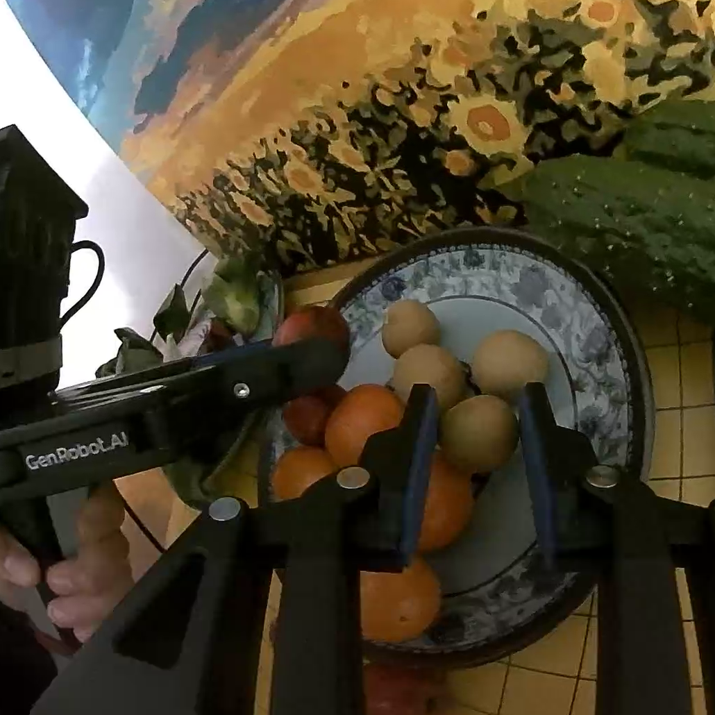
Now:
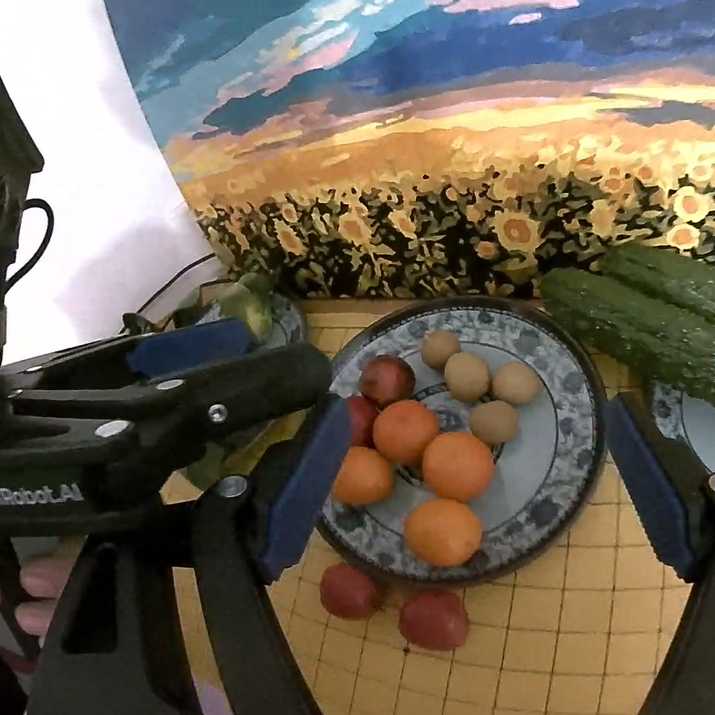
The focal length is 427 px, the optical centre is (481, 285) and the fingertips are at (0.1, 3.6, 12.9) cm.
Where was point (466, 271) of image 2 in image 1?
[445, 198]
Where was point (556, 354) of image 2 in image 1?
[570, 299]
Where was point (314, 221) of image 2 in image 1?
[263, 182]
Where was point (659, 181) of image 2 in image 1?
out of view
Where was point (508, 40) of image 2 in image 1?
out of view
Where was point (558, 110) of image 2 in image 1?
out of view
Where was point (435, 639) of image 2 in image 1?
out of view
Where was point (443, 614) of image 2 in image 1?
[387, 703]
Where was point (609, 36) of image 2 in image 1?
out of view
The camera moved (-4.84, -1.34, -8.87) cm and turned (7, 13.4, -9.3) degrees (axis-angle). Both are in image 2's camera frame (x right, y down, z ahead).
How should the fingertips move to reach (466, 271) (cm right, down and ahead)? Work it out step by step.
Match in image 1: (445, 198)
Lens distortion: small
Without the rotation = (445, 198) rotated by (-7, -13.4, 9.3) degrees = (353, 236)
Shift in x = 353 - 466 = -113 px
Pixels from centre = 353 - 481 = -128 px
Depth = (focal length * move right - pixels from centre * move ahead) / shift = (427 * (-4.84) - (-128) * (-8.87)) / (-113) = (-2066.68 - 1135.36) / (-113) = -3202.04 / (-113) = 28.3 cm
Right of the camera = (x - centre x) * depth / focal length = (466 - 481) * 28.3 / 427 = -1.0 cm
Down from the camera = (y - centre y) * depth / focal length = (271 - 285) * 28.3 / 427 = -0.9 cm
From the fingertips = (right, down, depth) - fingertips = (-1.0, -0.9, 28.3) - (0.1, 3.6, 12.9) = (-1.1, -4.5, 15.4) cm
Between the fingers? no
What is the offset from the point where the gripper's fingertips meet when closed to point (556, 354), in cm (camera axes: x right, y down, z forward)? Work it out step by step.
Match in image 1: (570, 299)
Lens distortion: small
Without the rotation = (570, 299) rotated by (-7, -13.4, 9.3) degrees = (462, 357)
Shift in x = 462 - 556 = -94 px
Pixels from centre = 462 - 481 = -19 px
Depth = (focal length * move right - pixels from centre * move ahead) / shift = (427 * (-4.84) - (-19) * (-8.87)) / (-94) = (-2066.68 - 168.53) / (-94) = -2235.21 / (-94) = 23.8 cm
Right of the camera = (x - centre x) * depth / focal length = (556 - 481) * 23.8 / 427 = 4.2 cm
Down from the camera = (y - centre y) * depth / focal length = (354 - 285) * 23.8 / 427 = 3.8 cm
From the fingertips = (right, down, depth) - fingertips = (4.2, 3.8, 23.8) - (0.1, 3.6, 12.9) = (4.1, 0.2, 10.9) cm
Between the fingers? no
